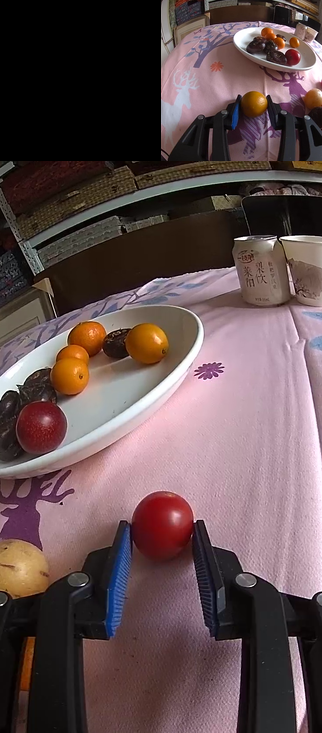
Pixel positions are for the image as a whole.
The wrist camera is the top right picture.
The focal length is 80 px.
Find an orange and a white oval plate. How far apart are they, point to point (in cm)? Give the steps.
Orange: at (254, 104), depth: about 9.0 cm
White oval plate: at (306, 60), depth: about 20.0 cm
Gap in the image plane: about 18.2 cm
Depth gap = 20.0 - 9.0 = 11.0 cm
Distance = sqrt(gap in the image plane^2 + depth gap^2) = sqrt(18.2^2 + 11.0^2) = 21.3 cm
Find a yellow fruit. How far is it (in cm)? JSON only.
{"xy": [314, 99], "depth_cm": 10.5}
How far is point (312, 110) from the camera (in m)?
0.097
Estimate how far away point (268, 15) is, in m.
0.843
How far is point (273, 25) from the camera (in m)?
0.444
